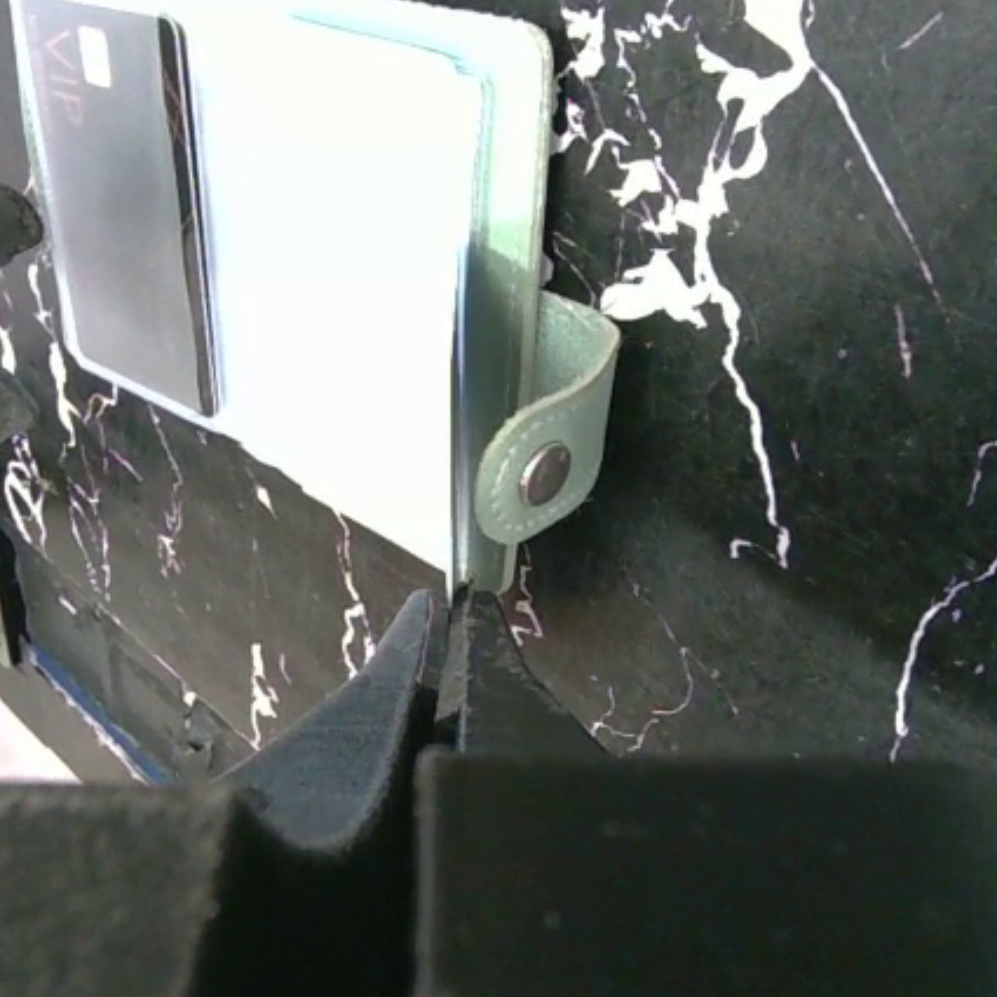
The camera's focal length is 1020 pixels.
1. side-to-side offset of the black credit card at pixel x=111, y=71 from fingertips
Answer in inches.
3 in to the left.
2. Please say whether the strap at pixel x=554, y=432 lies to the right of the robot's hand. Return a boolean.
True
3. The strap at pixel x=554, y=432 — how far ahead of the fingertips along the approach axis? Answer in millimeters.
~13 mm.
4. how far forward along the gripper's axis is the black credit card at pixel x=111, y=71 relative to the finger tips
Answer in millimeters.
~117 mm.
